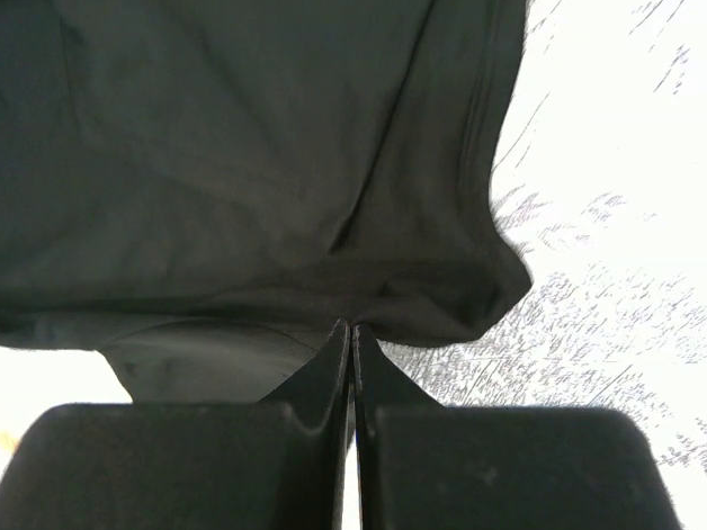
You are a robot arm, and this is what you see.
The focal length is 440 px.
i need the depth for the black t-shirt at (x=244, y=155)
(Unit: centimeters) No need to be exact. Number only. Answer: 21
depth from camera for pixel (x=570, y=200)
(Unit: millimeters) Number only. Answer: 181
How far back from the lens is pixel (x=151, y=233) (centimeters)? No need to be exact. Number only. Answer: 23
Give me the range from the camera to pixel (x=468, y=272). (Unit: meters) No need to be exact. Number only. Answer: 0.20
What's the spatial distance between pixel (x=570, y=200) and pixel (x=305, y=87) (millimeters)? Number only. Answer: 121
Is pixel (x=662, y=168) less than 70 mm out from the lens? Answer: no
